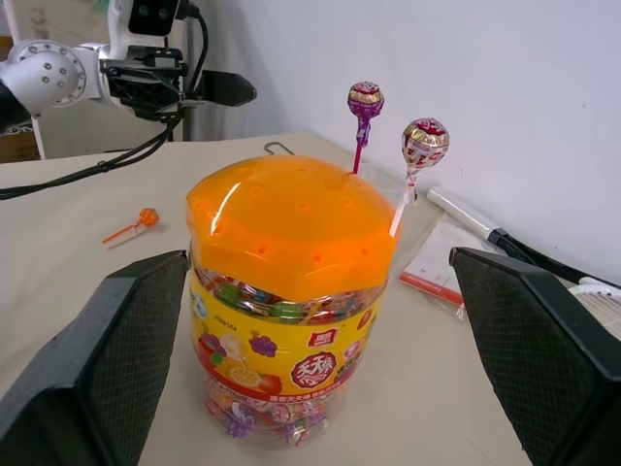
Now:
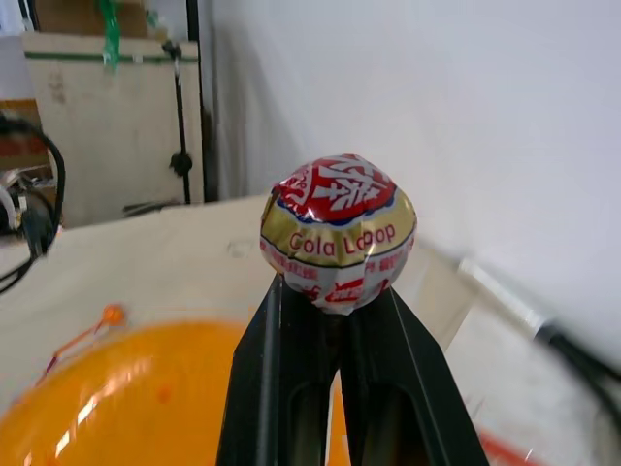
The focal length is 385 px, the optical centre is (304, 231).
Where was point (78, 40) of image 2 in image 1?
out of view
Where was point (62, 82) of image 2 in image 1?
[45, 17]
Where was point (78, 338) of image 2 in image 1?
[121, 233]
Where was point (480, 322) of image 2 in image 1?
[447, 229]
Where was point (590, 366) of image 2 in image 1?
[527, 254]
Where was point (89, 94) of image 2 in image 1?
[74, 33]
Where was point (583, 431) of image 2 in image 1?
hidden
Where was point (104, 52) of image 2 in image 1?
out of view
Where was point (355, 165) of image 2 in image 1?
moved
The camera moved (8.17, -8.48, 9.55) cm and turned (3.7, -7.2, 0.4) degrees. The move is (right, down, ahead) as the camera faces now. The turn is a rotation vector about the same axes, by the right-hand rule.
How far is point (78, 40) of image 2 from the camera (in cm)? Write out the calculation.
In image 1: out of view, so can't triangulate
Depth by eye ≈ 88.5 cm
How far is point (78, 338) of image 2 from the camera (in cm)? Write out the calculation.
In image 1: (121, 233)
Lens distortion: small
Without the rotation = (121, 233) rotated by (-3.7, 7.2, -0.4) degrees = (177, 258)
Shift in x = 177 − 78 = 99 px
Pixels from centre = 177 − 304 = -127 px
Depth = (focal length × move right − pixels from centre × move ahead) ÷ shift = (385 × 8.17 − (-127) × 9.55) ÷ 99 = (3145.45 − (-1212.85)) ÷ 99 = 4358.3 ÷ 99 = 44.0 cm
